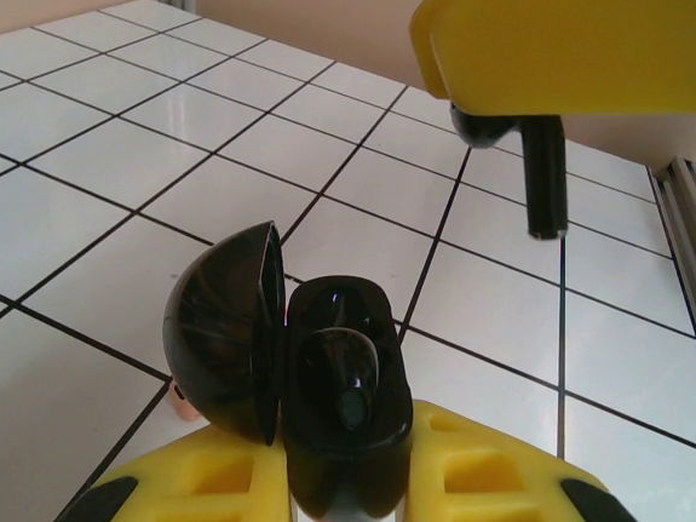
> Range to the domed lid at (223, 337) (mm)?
65 mm
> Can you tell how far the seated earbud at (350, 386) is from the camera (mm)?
66 mm
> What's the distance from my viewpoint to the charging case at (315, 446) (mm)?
66 mm
